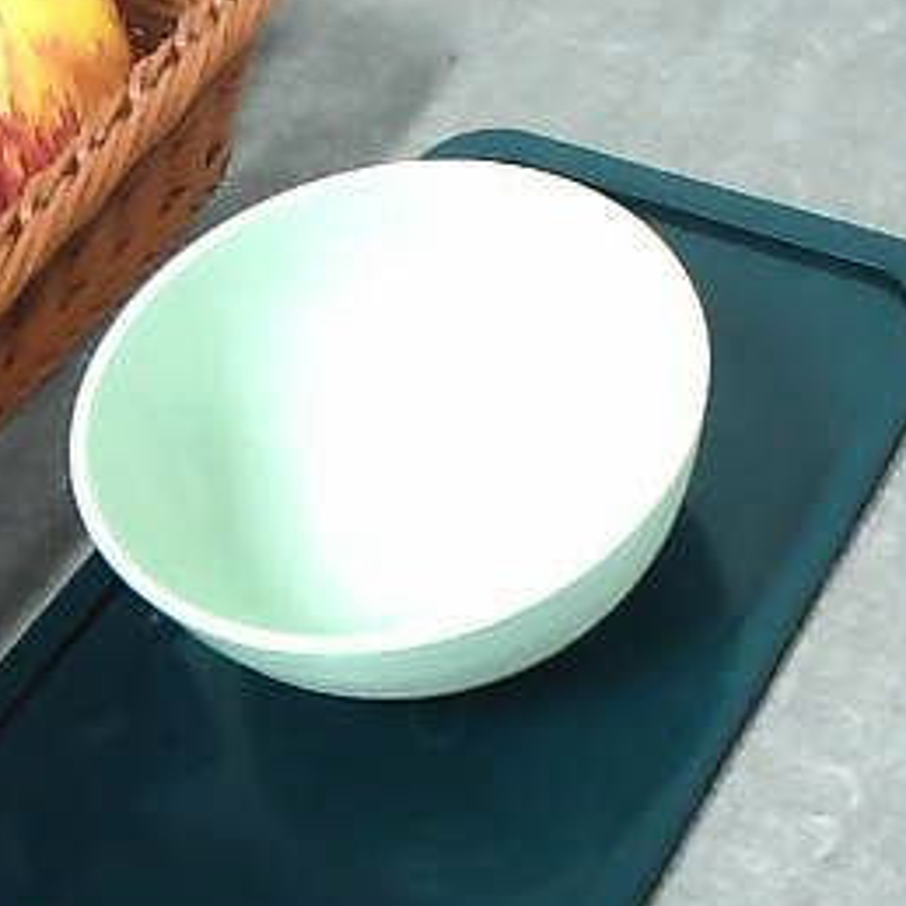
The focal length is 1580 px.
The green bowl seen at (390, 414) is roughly 129 mm across.
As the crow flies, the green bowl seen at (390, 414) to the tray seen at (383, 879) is 116 mm.
